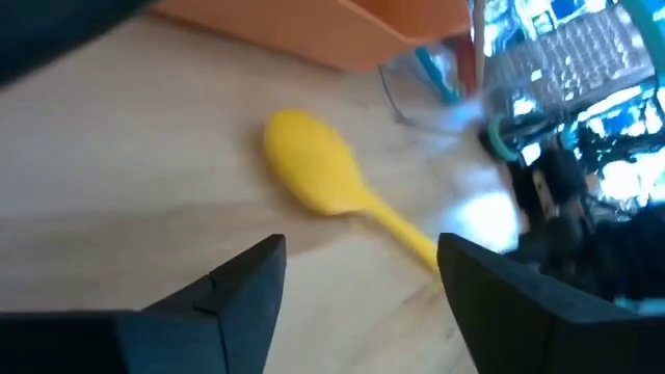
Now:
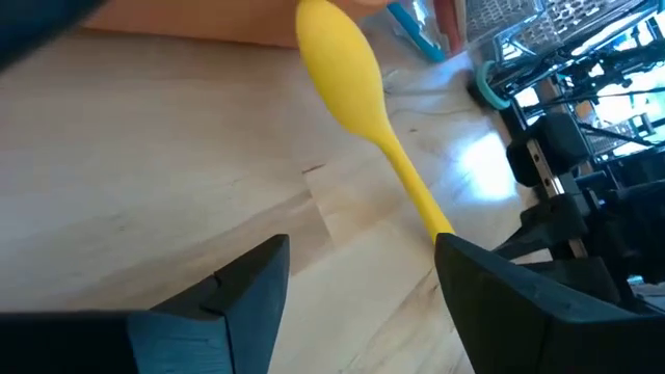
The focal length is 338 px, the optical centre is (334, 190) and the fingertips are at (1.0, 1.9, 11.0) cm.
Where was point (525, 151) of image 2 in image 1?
[529, 179]
